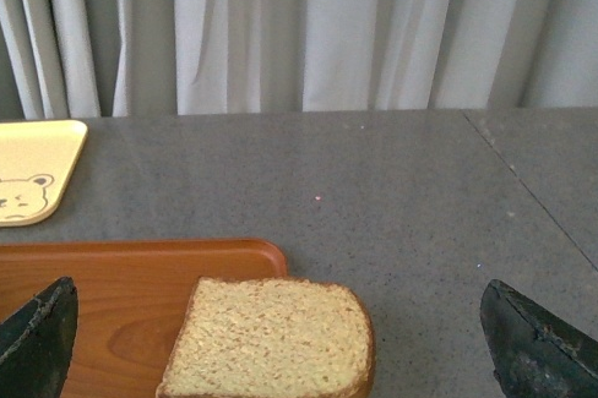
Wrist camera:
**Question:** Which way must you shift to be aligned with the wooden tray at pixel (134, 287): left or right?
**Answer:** Left.

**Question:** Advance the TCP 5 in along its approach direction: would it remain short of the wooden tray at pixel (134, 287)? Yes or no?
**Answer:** Yes.

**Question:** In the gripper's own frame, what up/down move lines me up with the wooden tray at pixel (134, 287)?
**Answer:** Down: 8.9 in.

